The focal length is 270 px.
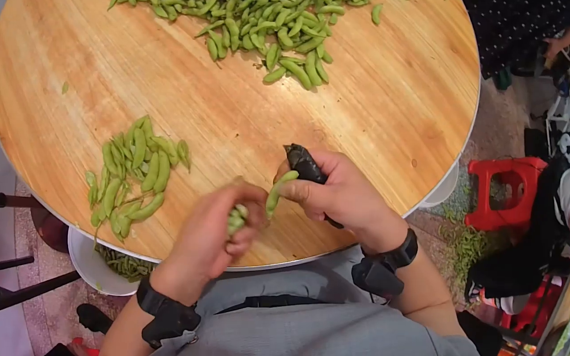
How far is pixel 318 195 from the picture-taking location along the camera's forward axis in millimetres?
256

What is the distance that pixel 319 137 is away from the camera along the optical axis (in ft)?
1.208

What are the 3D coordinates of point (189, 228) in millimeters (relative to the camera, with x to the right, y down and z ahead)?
(-92, 50, 251)

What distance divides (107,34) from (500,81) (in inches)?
89.74

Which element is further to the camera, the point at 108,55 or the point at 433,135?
the point at 433,135

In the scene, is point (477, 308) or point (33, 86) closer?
point (33, 86)

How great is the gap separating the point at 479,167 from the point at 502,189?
404 millimetres

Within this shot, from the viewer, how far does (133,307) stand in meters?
0.248

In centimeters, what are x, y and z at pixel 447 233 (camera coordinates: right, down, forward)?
(88.4, 30.3, 126.8)

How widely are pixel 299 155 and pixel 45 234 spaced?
1.131m

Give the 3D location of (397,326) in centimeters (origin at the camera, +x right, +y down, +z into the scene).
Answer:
(10.8, 13.8, 21.2)

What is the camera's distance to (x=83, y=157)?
0.303m

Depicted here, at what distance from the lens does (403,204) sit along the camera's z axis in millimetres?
384

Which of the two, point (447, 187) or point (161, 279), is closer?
point (161, 279)

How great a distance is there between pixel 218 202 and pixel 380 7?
1.481 ft

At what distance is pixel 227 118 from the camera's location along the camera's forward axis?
1.140 feet

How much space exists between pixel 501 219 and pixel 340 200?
4.678 feet

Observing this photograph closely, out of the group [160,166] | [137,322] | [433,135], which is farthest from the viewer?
[433,135]

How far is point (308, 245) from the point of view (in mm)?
352

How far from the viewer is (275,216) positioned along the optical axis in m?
0.347

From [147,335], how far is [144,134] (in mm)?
247

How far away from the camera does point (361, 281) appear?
0.886ft

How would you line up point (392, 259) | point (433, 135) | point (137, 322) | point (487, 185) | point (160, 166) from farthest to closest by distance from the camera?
point (487, 185)
point (433, 135)
point (160, 166)
point (392, 259)
point (137, 322)
